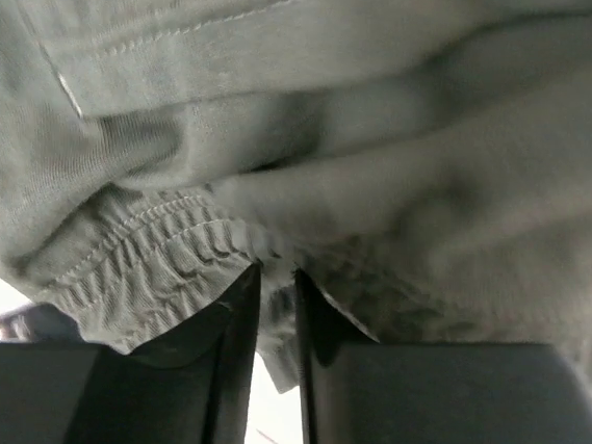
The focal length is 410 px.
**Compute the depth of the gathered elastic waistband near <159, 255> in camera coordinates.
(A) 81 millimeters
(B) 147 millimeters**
B

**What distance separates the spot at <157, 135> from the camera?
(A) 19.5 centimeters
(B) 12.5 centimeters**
B

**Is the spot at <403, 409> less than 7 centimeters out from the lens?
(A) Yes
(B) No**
A

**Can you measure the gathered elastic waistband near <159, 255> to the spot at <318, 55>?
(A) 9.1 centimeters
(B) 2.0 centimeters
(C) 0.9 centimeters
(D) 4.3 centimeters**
A

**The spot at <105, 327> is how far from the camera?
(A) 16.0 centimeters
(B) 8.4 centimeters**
A

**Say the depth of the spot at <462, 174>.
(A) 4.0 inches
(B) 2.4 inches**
A

